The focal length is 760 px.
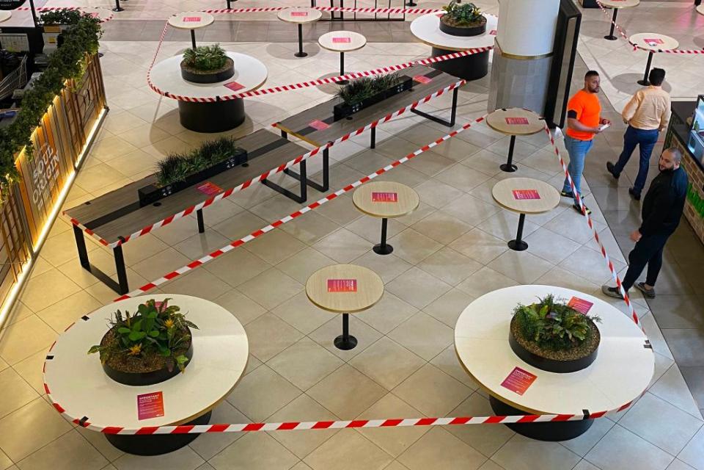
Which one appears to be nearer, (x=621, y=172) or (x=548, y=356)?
(x=548, y=356)

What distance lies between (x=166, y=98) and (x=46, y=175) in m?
3.76

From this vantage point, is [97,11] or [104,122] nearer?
[104,122]

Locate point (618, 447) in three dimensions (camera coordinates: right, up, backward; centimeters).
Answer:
(228, -181, -650)

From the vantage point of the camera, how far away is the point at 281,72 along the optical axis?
13.1 meters

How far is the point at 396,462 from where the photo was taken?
6.34m

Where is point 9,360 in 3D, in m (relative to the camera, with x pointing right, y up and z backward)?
(-3.29, -1.20, -7.30)

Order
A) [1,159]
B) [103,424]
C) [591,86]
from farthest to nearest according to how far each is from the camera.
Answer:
[591,86] → [1,159] → [103,424]

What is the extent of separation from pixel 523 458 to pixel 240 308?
3.24m

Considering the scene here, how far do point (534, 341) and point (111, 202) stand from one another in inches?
187

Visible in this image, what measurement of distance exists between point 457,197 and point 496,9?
796 centimetres

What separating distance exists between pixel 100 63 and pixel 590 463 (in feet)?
32.6

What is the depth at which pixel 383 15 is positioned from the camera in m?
15.7

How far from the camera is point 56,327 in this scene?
7.70 meters

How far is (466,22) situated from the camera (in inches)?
493

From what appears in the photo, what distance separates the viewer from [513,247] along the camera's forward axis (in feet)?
29.3

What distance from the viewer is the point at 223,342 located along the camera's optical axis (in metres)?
6.29

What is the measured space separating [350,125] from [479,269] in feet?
8.73

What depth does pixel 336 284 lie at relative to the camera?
23.0 ft

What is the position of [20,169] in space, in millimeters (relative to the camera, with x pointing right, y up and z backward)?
(-3567, 706, -8188)

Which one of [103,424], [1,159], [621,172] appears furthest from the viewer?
[621,172]

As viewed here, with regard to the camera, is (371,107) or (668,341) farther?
(371,107)

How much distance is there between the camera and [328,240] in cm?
898
